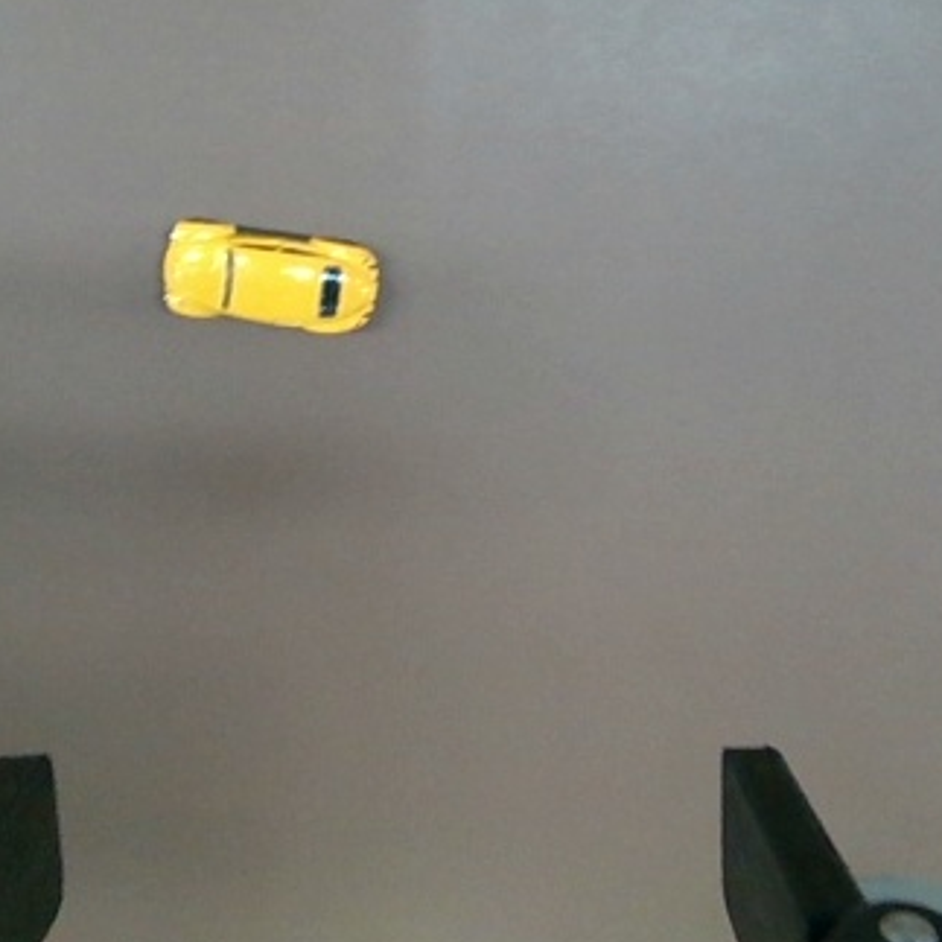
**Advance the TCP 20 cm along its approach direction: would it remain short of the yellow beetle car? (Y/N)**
Y

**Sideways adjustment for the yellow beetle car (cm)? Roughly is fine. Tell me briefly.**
Probably 10 cm to the left.

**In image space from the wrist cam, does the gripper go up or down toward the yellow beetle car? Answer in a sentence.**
Go up to aim at the yellow beetle car.

